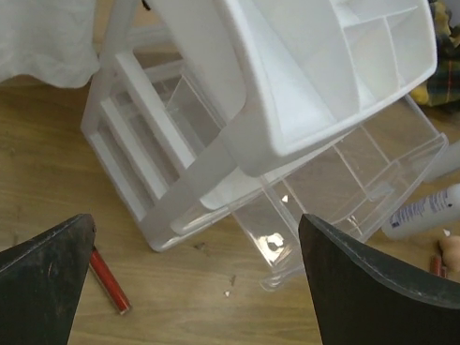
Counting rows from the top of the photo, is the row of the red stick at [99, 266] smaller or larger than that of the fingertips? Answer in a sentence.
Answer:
The row number is larger for the red stick at [99, 266].
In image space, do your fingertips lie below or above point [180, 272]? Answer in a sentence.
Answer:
The fingertips appear above point [180, 272] in the photo.
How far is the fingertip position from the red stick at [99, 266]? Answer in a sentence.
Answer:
I estimate 9.2 inches.
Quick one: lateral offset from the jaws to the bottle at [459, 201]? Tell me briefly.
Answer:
Probably 12.4 inches right.
